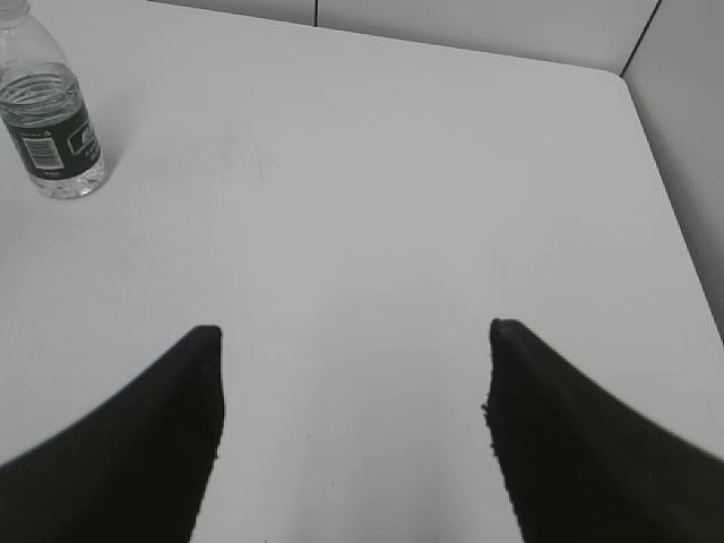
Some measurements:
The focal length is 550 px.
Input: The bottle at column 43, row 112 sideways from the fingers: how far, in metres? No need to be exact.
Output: 0.22m left.
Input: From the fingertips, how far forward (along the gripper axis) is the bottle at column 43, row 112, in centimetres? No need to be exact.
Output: 31cm.
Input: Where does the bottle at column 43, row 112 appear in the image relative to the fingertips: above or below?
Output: Above.
